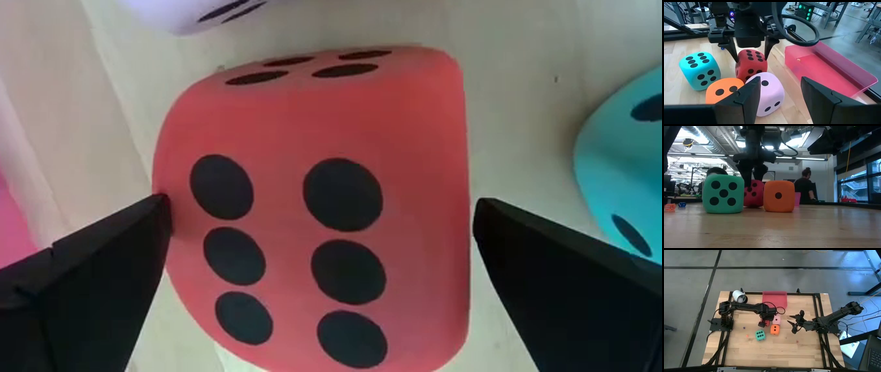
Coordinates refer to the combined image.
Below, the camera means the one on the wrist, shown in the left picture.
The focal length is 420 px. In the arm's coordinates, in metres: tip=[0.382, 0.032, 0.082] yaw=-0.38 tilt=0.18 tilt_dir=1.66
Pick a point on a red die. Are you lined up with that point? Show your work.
Red die: pixel (314, 255)
Going straight down, the gripper lands at: (319, 215)
Offset right in the image ≈ -0.001 m
Offset up in the image ≈ -0.007 m
Image right, in the arm's axes = (cos(yaw), sin(yaw)) = (cos(-0.38), sin(-0.38)) = (0.929, -0.371)
Image up, in the arm's axes = (-sin(yaw), cos(yaw)) = (0.371, 0.929)
Move = offset right × image right + offset up × image up = -0.001 × (0.929, -0.371) + (-0.007) × (0.371, 0.929) = (-0.004, -0.006) m
New position = tip + move = (0.382, 0.032) + (-0.004, -0.006) = (0.378, 0.026) m
Distance to move = √((-0.004)² + (-0.006)²) = 0.007 m
Lined up (within 0.02 m)? 0.007 < 0.02, so yes
